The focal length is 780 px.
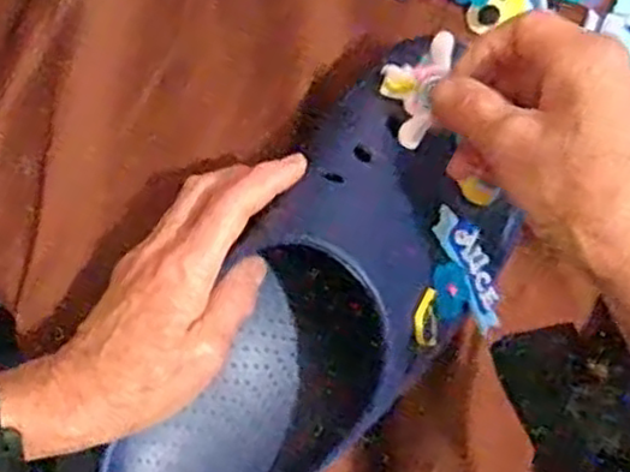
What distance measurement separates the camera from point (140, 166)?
16.76 inches

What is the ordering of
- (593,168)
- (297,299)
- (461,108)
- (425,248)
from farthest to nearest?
(297,299) → (425,248) → (461,108) → (593,168)

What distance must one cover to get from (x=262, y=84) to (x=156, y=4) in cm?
7.7

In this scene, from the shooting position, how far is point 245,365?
15.88 inches

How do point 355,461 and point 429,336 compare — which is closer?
point 429,336

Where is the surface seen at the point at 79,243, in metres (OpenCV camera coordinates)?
(-0.129, 0.004, 0.413)

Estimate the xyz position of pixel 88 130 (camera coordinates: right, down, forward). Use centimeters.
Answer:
(-12.7, -5.9, 42.0)

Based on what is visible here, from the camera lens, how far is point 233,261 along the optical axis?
1.163 ft

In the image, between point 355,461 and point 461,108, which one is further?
point 355,461

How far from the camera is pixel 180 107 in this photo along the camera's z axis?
17.17 inches

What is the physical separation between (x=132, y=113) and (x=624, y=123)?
0.244m

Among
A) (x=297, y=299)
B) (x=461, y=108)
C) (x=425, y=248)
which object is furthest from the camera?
(x=297, y=299)

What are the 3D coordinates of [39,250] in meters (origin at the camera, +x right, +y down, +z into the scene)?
(-0.150, 0.008, 0.407)

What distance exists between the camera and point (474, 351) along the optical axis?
434mm

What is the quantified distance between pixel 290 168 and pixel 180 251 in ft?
0.214

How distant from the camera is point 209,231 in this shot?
0.348 meters

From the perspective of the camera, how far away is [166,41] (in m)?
0.438

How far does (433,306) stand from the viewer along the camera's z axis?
0.371 meters

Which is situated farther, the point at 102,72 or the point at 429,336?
the point at 102,72

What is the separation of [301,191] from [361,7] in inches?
6.07

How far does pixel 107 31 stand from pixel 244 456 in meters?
0.244

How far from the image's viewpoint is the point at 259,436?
1.305 feet

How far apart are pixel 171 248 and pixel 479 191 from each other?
5.86 inches
